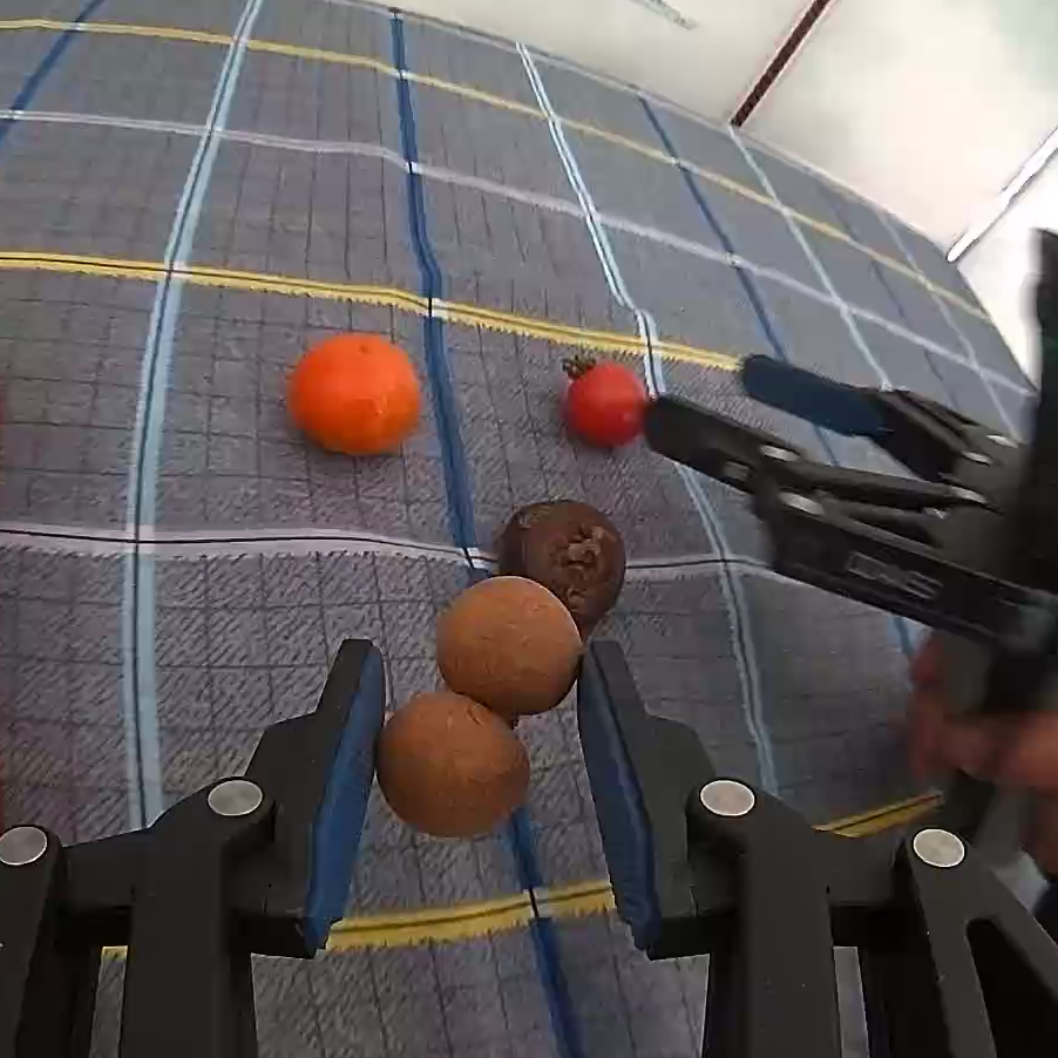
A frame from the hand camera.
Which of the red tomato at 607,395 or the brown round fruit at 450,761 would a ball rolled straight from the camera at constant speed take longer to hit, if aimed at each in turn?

the red tomato

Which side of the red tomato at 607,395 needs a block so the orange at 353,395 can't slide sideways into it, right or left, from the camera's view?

left

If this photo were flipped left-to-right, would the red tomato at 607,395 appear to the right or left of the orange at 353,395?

left

